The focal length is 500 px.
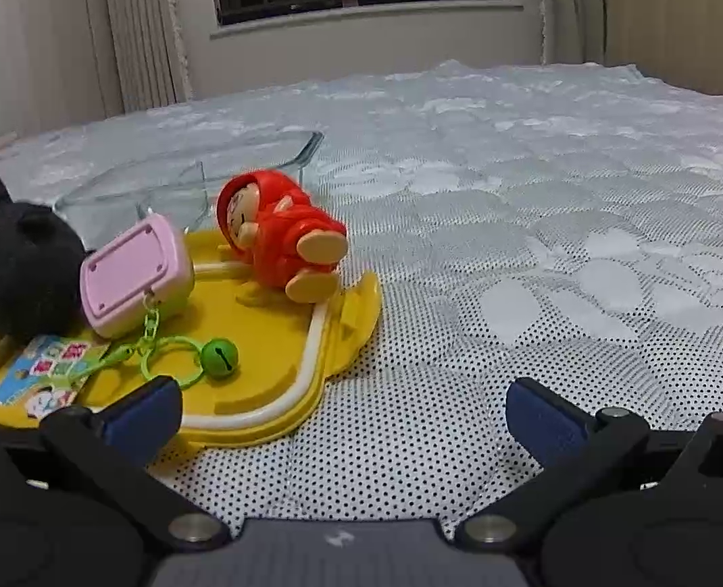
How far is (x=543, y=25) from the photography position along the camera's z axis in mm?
1922

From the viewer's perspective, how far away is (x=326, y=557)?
53 mm

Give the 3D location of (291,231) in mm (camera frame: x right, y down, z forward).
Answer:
(-32, -29, 229)

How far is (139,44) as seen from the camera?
1937 millimetres

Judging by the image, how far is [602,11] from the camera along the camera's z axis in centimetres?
183.7

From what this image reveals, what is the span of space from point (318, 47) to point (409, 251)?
208.8cm

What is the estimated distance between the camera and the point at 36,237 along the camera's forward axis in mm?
216

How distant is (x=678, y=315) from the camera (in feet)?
0.68

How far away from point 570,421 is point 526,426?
0.02 meters

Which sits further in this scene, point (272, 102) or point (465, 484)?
point (272, 102)

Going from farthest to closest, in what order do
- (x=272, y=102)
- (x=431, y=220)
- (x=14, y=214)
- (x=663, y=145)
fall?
(x=272, y=102) > (x=663, y=145) > (x=431, y=220) > (x=14, y=214)

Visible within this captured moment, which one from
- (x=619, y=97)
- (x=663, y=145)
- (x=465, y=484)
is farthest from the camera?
(x=619, y=97)

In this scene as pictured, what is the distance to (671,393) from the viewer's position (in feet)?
0.55

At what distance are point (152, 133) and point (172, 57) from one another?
4.622 feet

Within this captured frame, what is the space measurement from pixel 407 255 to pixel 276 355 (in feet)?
0.39

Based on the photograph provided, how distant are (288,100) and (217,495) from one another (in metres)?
0.99

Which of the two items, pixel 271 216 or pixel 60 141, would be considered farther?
pixel 60 141

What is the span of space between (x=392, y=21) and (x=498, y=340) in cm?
220.7

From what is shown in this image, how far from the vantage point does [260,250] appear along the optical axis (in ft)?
0.77

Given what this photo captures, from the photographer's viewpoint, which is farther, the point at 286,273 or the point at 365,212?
the point at 365,212

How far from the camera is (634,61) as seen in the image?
1172 millimetres

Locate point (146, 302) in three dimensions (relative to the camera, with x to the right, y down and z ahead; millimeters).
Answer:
(-97, 5, 214)

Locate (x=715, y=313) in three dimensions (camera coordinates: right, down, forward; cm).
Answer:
(17.4, 1.3, 20.3)
